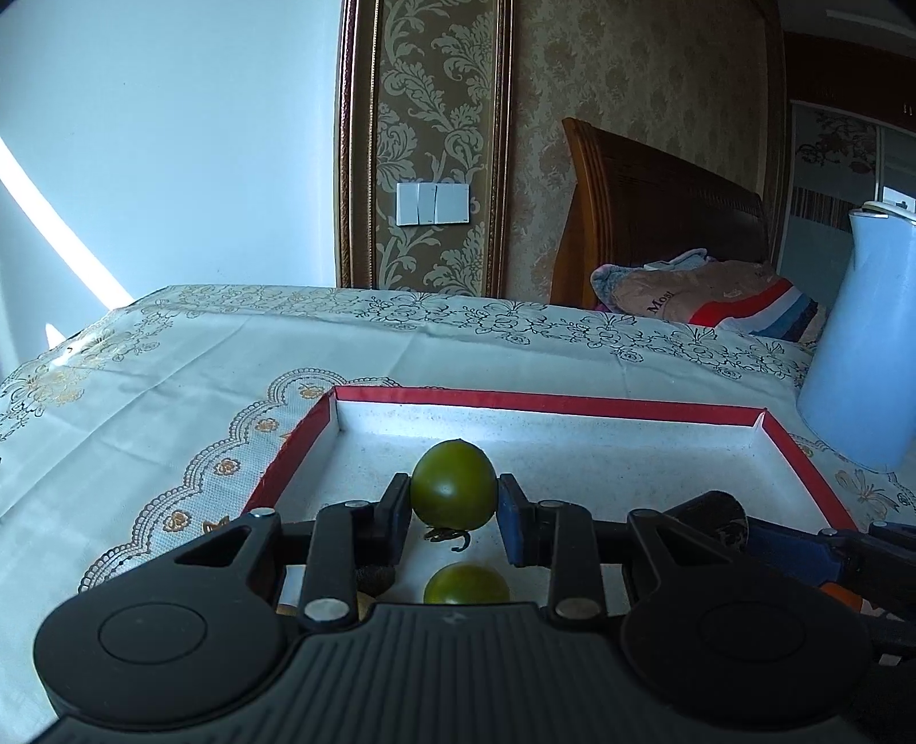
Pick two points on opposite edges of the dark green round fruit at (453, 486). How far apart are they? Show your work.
Physical size ≈ 3.2 cm
Edges: (453, 440), (453, 529)
Size in pixels = 529 - 440 = 89 px
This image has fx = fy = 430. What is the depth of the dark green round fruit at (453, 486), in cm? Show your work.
Depth = focal length * physical size / size in pixels = 430 * 3.2 / 89 = 15.5 cm
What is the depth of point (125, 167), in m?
0.540
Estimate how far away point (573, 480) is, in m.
0.245
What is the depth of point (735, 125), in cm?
154.5
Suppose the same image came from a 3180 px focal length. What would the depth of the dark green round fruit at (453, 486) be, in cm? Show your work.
Depth = focal length * physical size / size in pixels = 3180 * 3.2 / 89 = 114.3 cm
